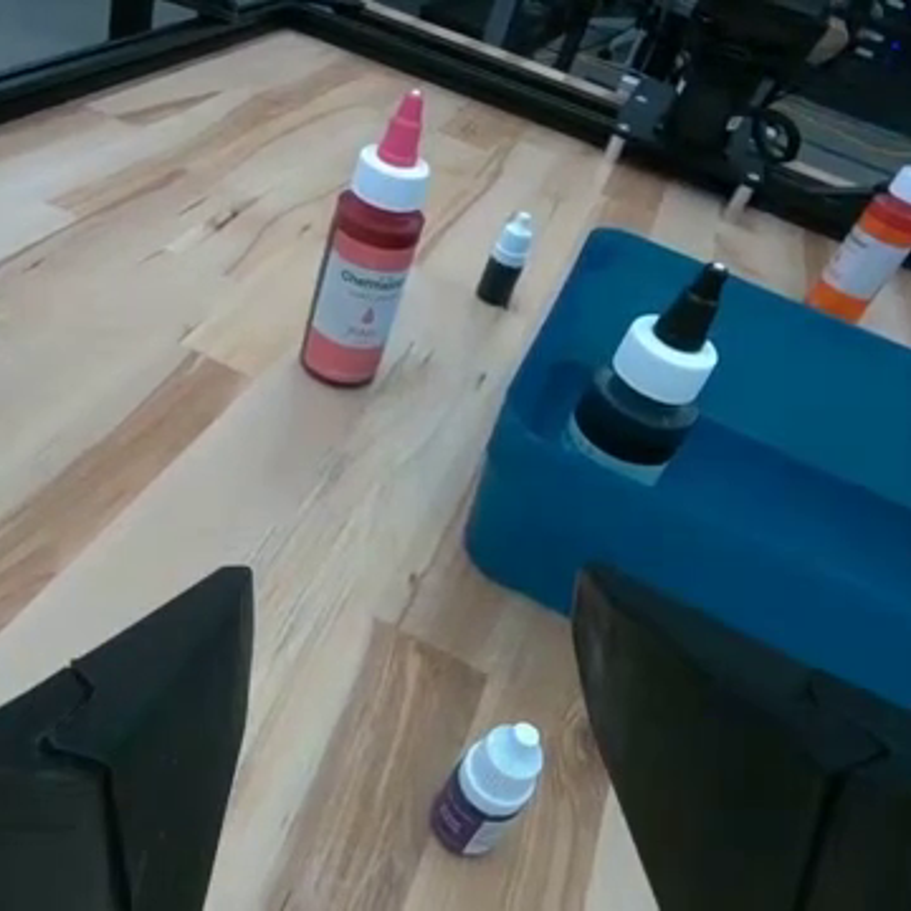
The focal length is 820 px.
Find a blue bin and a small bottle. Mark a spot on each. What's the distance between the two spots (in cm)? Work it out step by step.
Blue bin: at (892, 517), depth ~ 38.0 cm
Small bottle: at (487, 793), depth ~ 19.8 cm
Difference across the image ~ 22.8 cm
Depth difference = 38.0 - 19.8 = 18.2 cm
Straight-line distance = sqrt(difference across the image**2 + depth difference**2) = sqrt(22.8**2 + 18.2**2) = 29.2 cm
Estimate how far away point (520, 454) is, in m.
0.252
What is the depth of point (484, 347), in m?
0.408
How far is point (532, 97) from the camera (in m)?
0.696
